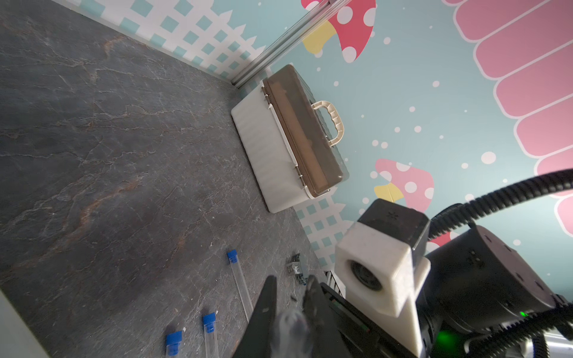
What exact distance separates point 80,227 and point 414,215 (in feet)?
1.003

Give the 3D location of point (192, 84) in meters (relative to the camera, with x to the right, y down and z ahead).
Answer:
(-0.235, -0.203, 0.485)

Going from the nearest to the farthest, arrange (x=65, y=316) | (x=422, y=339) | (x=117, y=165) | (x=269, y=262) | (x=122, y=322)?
(x=422, y=339) < (x=65, y=316) < (x=122, y=322) < (x=117, y=165) < (x=269, y=262)

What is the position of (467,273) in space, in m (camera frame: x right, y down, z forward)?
(0.136, 0.071, 0.152)

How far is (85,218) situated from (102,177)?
50 millimetres

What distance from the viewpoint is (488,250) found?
146 mm

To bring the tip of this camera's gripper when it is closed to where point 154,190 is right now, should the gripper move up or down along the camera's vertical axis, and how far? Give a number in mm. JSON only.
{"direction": "up", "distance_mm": 27}

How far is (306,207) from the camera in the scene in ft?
2.369

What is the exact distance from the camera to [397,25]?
56.4 cm

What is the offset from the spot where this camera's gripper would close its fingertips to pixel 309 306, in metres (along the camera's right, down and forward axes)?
(0.007, -0.004, -0.021)

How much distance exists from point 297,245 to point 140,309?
42.2cm

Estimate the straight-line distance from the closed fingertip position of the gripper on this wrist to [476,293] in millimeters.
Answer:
153

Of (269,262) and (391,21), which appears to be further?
(391,21)

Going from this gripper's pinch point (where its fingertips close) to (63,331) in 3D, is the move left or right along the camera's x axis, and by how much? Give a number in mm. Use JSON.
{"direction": "left", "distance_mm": 195}

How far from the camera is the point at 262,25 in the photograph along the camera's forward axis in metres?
0.579

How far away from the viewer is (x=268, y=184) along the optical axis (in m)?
0.529

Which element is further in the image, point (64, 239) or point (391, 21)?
point (391, 21)

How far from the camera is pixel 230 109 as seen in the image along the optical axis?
596 millimetres

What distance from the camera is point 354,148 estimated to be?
64.0 centimetres

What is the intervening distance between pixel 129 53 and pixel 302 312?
1.577 feet

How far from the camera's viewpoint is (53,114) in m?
0.230

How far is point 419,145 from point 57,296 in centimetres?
72.8

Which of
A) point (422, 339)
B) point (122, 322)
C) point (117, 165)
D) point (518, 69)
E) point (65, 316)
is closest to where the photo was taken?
point (422, 339)

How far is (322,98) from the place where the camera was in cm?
65.9

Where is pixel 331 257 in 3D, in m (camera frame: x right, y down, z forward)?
(0.151, 0.279, 0.711)

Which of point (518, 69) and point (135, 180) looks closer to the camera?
point (135, 180)

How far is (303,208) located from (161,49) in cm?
59.1
